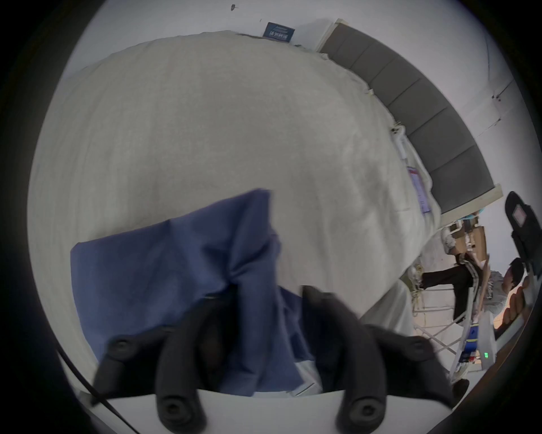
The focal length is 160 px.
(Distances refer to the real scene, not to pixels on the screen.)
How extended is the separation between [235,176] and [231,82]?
0.217 meters

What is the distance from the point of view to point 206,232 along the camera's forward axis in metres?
0.135

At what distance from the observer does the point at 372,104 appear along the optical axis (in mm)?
438

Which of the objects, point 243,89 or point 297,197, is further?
point 243,89

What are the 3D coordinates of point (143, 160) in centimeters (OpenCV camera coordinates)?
(-15.1, -6.8, 14.2)

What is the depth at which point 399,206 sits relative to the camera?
0.298 m

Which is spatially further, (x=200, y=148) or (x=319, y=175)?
(x=319, y=175)

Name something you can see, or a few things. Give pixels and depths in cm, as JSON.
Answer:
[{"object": "shirt", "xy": [164, 263], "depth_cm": 11.9}]

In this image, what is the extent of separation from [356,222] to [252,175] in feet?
0.563

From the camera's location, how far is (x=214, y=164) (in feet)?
0.573

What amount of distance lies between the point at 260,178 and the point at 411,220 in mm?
397

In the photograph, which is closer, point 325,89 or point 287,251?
point 287,251

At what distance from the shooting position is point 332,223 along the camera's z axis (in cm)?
21.1

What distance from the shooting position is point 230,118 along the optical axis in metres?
0.201

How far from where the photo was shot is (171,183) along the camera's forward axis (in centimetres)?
15.0

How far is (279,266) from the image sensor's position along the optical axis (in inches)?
6.69

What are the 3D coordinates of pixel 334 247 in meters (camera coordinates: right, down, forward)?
(0.085, 0.040, 0.202)

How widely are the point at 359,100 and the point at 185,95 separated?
0.532 m
